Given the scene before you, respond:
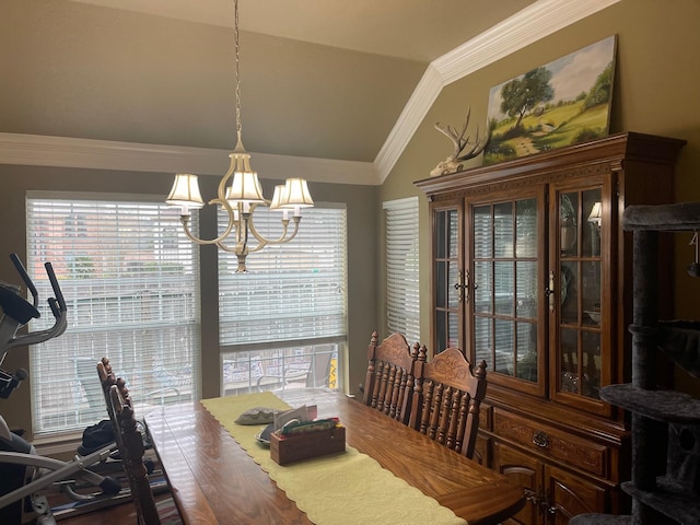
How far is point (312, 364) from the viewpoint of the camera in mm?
4422

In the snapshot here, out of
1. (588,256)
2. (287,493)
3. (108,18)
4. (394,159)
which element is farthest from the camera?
(394,159)

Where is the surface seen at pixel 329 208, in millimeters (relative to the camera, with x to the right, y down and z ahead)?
(-170, -456, 4375)

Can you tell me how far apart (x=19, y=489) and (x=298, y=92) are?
9.36ft

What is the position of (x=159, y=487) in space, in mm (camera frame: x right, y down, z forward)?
(-1207, 1422, 3287)

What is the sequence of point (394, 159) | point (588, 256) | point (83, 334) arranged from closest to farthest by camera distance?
point (588, 256)
point (83, 334)
point (394, 159)

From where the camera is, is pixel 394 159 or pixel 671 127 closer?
pixel 671 127

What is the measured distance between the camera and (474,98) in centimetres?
336

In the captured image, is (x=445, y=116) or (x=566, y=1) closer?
(x=566, y=1)

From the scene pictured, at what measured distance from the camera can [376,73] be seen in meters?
3.58

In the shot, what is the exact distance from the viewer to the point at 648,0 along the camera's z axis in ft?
7.59

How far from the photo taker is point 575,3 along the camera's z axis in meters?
2.60

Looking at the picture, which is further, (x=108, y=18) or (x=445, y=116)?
(x=445, y=116)

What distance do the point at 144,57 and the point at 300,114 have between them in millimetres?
1113

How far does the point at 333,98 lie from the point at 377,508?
2.87 m

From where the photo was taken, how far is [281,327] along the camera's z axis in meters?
4.27

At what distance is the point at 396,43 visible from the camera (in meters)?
3.24

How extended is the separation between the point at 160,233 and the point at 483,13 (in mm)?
2588

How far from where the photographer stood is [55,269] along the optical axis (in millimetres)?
3502

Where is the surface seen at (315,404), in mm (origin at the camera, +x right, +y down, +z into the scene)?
(-178, 730, 2678)

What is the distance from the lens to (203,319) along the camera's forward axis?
3.92m

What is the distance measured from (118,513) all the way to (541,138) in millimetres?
3259

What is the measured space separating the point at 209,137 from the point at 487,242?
84.9 inches
